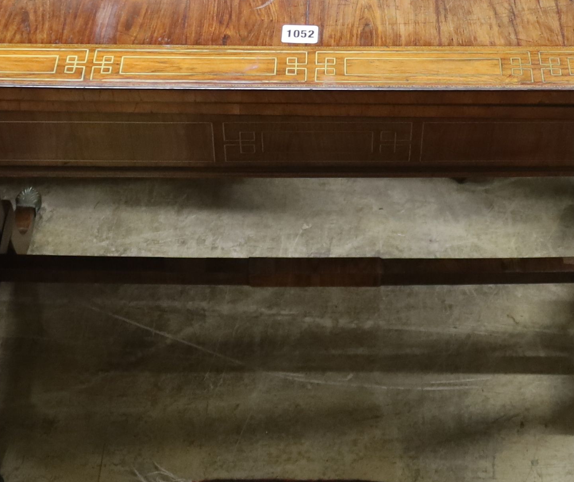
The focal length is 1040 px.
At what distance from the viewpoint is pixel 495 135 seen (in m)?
1.29

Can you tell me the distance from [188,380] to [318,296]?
309mm

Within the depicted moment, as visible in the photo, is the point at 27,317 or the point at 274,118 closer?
the point at 274,118

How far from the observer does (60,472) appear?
1863 millimetres

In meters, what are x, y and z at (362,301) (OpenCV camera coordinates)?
(0.15, 0.12, 2.07)

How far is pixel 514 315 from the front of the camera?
204cm

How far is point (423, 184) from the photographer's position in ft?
7.43

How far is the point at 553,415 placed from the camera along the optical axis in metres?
1.90

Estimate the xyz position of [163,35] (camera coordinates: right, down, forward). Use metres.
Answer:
(-0.15, -0.26, 1.29)

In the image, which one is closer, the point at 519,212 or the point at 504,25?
the point at 504,25

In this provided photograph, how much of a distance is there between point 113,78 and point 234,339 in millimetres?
882

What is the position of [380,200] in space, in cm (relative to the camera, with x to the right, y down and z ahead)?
(20, -9, 224)

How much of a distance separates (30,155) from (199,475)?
0.75m

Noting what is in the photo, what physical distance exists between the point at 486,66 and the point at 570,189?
1.05 m

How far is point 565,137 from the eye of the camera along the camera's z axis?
1285 millimetres

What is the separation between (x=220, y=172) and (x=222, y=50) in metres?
0.17

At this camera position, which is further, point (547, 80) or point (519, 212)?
point (519, 212)

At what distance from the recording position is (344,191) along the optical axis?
7.40ft

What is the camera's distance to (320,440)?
1.88 meters

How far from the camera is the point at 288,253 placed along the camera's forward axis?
7.03ft

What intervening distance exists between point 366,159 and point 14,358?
98 cm
